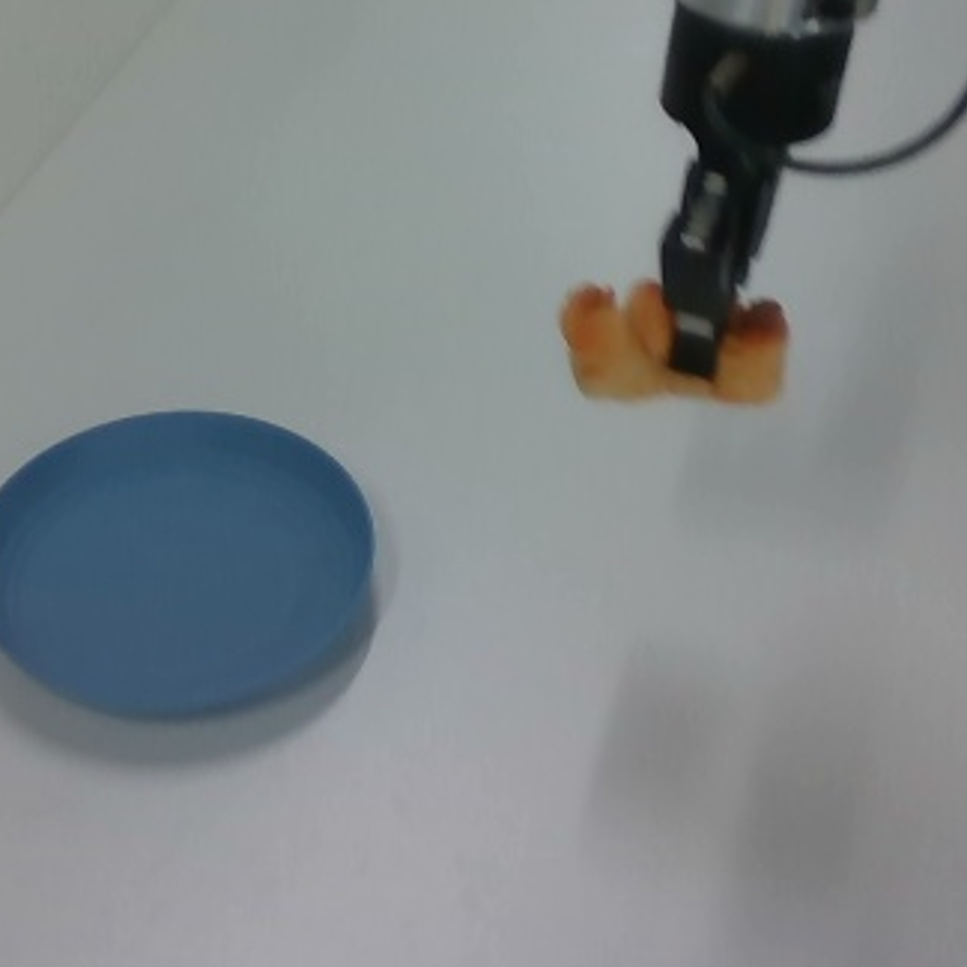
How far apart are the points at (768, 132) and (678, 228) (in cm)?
5.4
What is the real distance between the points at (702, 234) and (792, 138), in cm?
5.4
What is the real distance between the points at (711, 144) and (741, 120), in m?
0.017
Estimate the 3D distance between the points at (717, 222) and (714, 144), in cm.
4.1
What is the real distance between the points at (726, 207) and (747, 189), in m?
0.020
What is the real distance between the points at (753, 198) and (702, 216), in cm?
3.4
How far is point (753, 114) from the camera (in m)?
0.757
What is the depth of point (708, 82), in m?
0.760
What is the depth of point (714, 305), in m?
0.796
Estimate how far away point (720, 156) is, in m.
0.770
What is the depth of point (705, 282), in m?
0.782
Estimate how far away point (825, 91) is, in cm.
76.0
